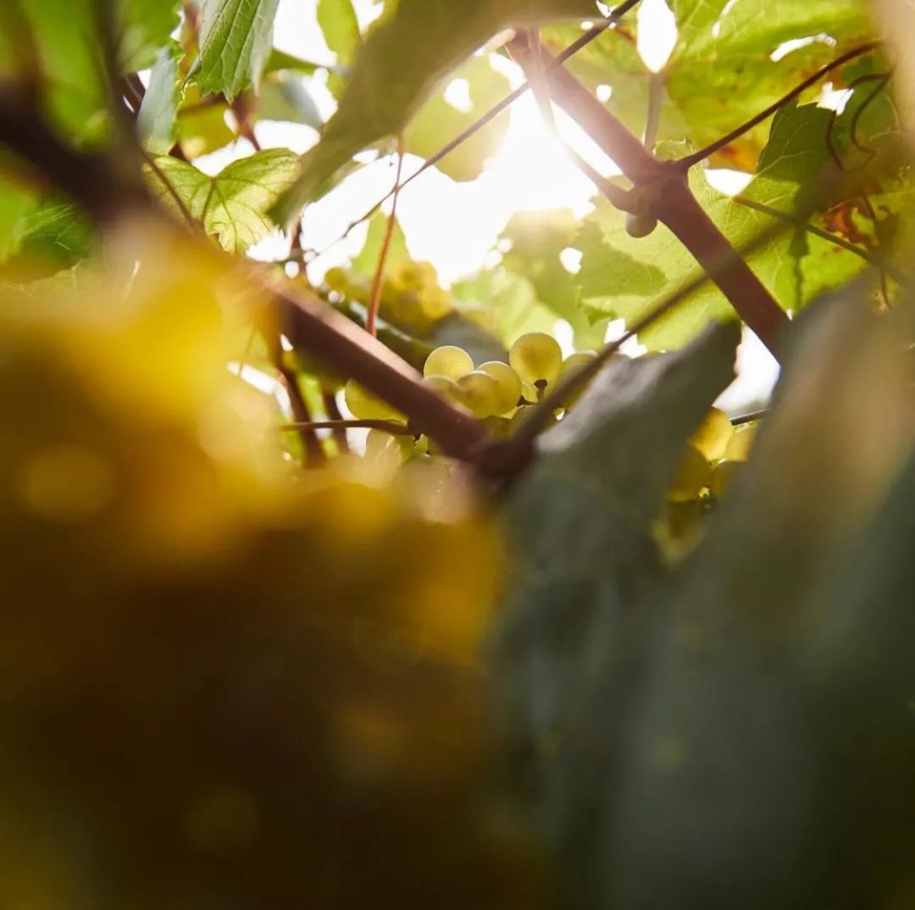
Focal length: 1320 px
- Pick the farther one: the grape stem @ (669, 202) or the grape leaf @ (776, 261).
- The grape leaf is more distant.
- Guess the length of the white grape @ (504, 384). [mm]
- 14 millimetres end to end.
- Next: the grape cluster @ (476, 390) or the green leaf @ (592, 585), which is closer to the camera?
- Going with the green leaf.
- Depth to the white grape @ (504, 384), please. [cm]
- Maybe 35.2 centimetres.
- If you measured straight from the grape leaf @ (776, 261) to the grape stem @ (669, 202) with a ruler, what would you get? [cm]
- About 9.3 centimetres apart.
